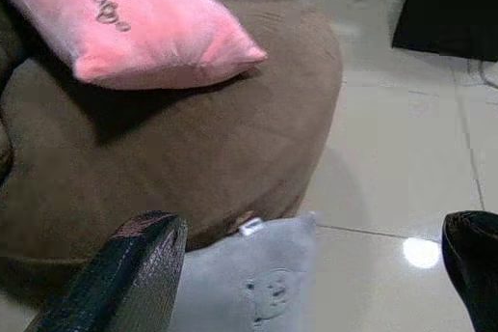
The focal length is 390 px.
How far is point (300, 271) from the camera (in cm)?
53.5
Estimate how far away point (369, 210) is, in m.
0.935
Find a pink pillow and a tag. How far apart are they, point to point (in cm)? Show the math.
Pink pillow: pixel (132, 26), depth ≈ 44.3 cm
Tag: pixel (251, 226), depth ≈ 52.5 cm
Gap in the image plane ≈ 26.6 cm
Depth gap = 52.5 - 44.3 = 8.2 cm
Distance = sqrt(gap in the image plane^2 + depth gap^2) = sqrt(26.6^2 + 8.2^2) = 27.8 cm
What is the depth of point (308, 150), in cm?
62.8
